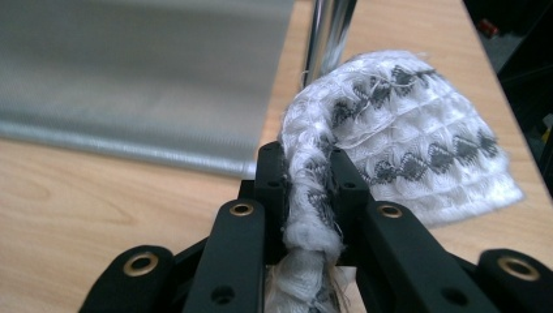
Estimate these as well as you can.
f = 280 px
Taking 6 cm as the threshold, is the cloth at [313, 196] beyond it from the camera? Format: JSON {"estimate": true}
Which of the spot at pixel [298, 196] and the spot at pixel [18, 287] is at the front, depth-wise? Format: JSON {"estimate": "spot at pixel [298, 196]"}
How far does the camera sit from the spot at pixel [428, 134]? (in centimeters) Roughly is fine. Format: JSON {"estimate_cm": 12}
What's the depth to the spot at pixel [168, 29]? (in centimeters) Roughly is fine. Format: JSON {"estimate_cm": 26}
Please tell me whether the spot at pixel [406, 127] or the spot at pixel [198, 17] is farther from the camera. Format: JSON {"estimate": "spot at pixel [198, 17]"}
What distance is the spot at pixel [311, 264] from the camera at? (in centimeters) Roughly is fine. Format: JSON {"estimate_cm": 7}
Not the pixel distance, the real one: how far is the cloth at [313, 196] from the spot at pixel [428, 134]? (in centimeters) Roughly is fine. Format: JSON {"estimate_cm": 7}
